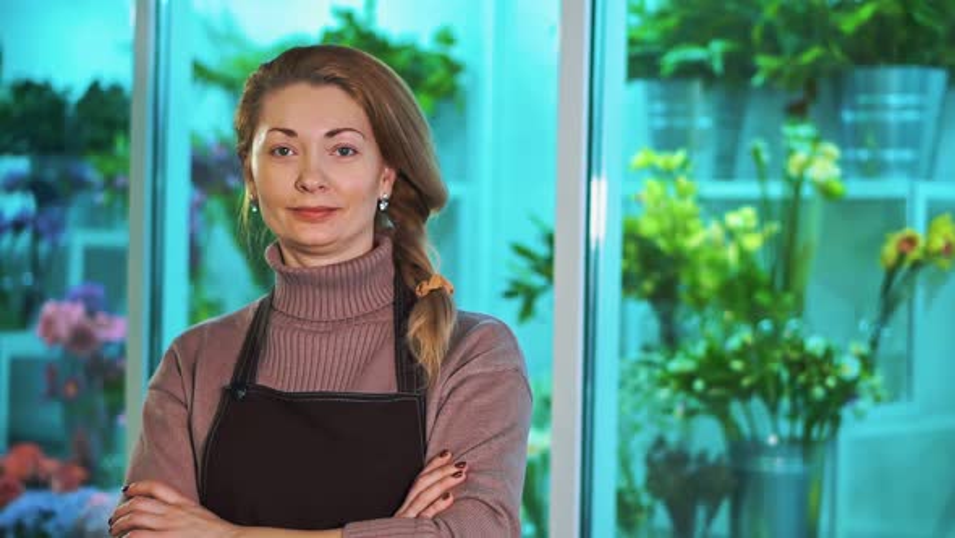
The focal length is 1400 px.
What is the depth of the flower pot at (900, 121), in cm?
263.9
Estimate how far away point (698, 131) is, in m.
2.844
